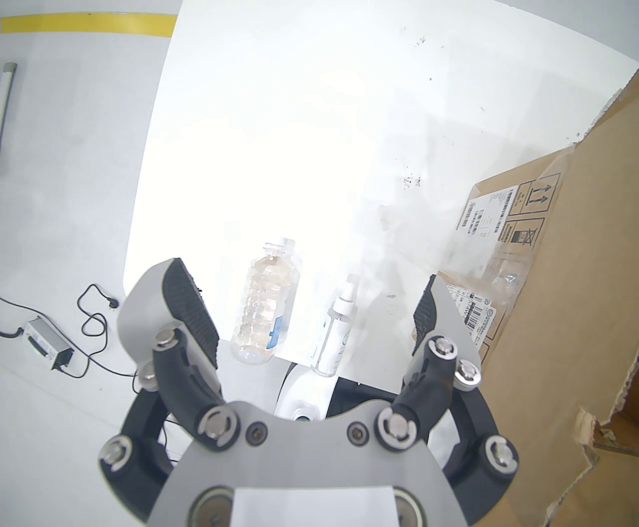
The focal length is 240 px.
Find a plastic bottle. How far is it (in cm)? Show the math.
Pixel: (264, 310)
Endpoints: (249, 363), (280, 240)
Apparent span = √((280 - 249)² + (363 - 240)²) = 127 px
Actual span ≈ 18.1 cm
Depth = focal length × actual span / apparent span = 240 × 18.1 / 127 = 34.2 cm
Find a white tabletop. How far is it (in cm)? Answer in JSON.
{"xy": [300, 124], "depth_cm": 33.6}
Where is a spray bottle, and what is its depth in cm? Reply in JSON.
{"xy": [336, 334], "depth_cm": 33.3}
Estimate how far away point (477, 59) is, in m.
0.297
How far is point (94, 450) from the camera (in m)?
1.163
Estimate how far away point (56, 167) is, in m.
1.037
